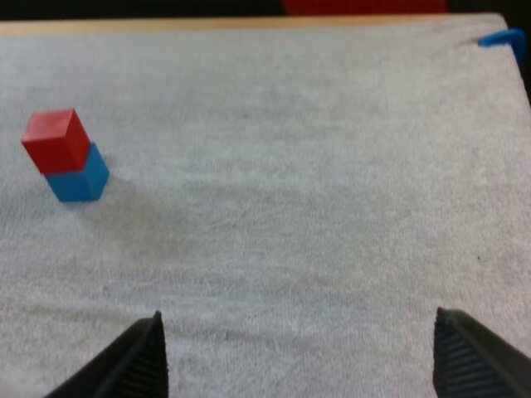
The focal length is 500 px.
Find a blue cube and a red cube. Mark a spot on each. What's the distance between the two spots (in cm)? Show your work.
Blue cube: pixel (81, 186), depth ≈ 47.1 cm
Red cube: pixel (56, 141), depth ≈ 43.2 cm
Offset in the image plane ≈ 3.7 cm
Depth offset = 47.1 − 43.2 = 3.9 cm
Total distance = √(offset in the image plane² + depth offset²) = √(3.7² + 3.9²) = 5.4 cm
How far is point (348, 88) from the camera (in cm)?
57.2
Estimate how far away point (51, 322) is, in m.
0.394
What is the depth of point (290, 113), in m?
0.551
